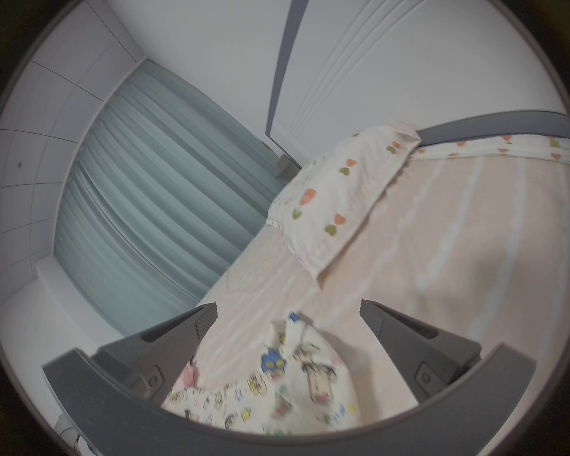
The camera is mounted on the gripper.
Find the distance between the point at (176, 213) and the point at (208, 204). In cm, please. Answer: 33.1 cm
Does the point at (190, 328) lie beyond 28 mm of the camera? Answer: yes
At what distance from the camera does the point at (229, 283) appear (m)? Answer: 0.775 m
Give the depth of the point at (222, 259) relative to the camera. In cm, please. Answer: 142.3 cm
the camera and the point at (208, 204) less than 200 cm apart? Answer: yes
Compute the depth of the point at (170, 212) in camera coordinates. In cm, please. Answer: 123.7 cm
